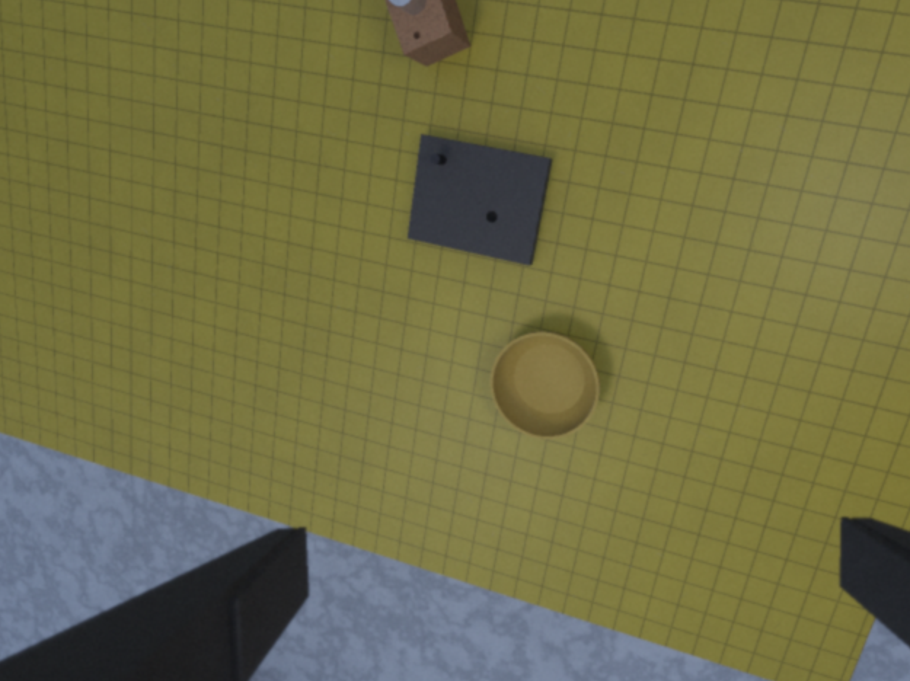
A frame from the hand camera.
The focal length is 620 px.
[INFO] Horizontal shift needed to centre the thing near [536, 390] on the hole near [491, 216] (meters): 0.133 metres
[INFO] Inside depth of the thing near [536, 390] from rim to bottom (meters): 0.021 metres
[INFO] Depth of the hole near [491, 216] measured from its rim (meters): 0.010 metres
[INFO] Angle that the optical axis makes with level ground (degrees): 66 deg
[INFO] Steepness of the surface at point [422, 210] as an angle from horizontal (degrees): 0 deg
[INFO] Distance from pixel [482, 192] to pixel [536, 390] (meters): 0.159 metres
